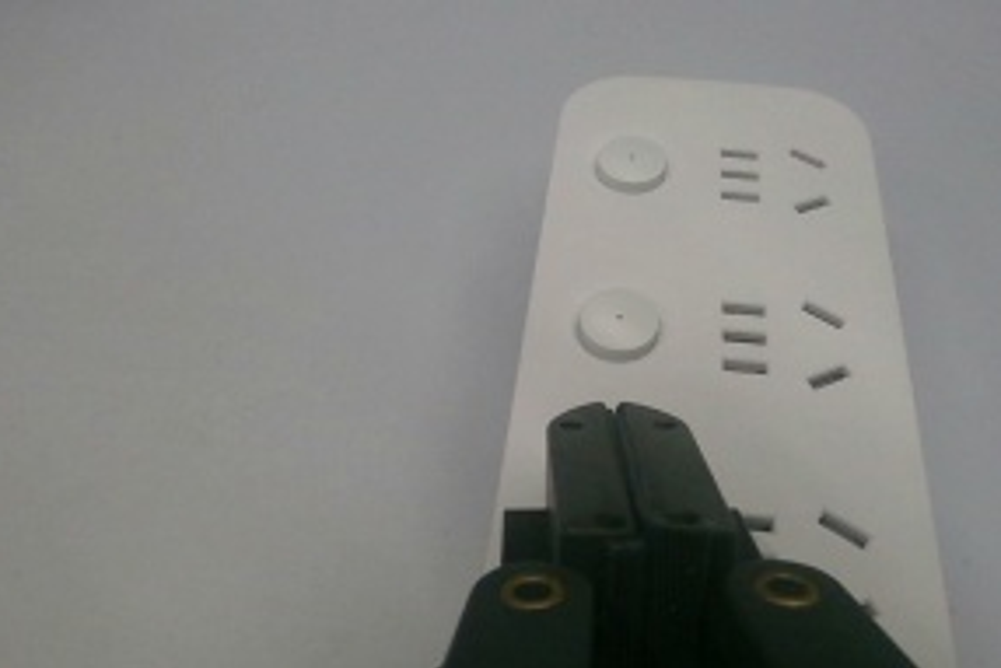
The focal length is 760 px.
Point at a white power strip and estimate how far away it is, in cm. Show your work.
Location: (715, 306)
Endpoints: (527, 337), (910, 400)
Apparent size = sqrt((910 - 527)^2 + (400 - 337)^2) = 388 px
Physical size ≈ 6.5 cm
Distance from the camera = focal length * physical size / apparent size = 760 * 6.5 / 388 = 12.7 cm
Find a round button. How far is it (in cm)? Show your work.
Location: (617, 327)
Endpoints: (579, 327), (659, 327)
Apparent size = 659 - 579 = 80 px
Physical size ≈ 1.4 cm
Distance from the camera = focal length * physical size / apparent size = 760 * 1.4 / 80 = 13.3 cm
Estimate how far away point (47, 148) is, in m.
0.210
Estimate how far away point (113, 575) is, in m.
0.144
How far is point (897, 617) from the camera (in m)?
0.107
